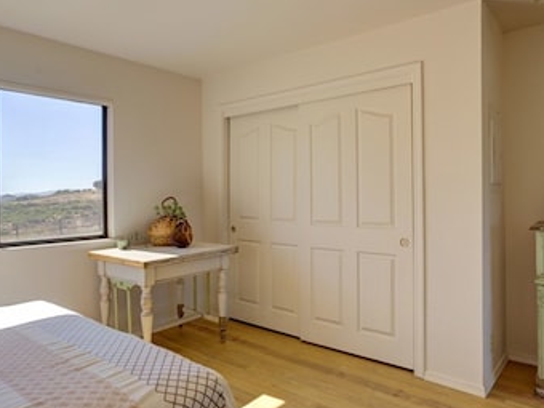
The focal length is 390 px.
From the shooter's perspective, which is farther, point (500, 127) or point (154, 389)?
point (500, 127)

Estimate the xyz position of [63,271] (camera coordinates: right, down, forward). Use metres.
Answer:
(-1.60, 0.51, 2.82)

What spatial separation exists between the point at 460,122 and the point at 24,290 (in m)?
3.14

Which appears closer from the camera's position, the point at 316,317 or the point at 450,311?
the point at 450,311

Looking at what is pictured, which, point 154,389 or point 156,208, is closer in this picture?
point 154,389

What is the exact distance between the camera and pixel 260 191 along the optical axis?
371 centimetres

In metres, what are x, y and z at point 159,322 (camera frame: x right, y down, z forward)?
(-1.05, 1.08, 3.49)

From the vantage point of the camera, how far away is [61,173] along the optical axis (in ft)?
9.62

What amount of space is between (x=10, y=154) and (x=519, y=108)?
3.75 m

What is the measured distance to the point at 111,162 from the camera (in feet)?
10.5

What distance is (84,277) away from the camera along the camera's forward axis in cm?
295

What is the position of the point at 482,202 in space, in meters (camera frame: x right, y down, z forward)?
(1.26, -0.01, 2.62)

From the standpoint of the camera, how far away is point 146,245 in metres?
3.28

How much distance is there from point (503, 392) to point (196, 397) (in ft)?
7.50

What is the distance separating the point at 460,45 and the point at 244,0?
4.57ft

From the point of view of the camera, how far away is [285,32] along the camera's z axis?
2940mm

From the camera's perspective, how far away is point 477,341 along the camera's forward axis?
8.67 ft

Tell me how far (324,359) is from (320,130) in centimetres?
180

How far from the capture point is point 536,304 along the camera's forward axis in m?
2.92

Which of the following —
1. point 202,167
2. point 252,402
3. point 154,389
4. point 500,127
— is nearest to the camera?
point 154,389

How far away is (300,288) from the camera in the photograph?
3460 mm

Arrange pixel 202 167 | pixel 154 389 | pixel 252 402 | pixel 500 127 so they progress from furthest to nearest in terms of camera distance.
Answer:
pixel 202 167
pixel 500 127
pixel 252 402
pixel 154 389

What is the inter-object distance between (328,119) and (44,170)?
2.28 meters
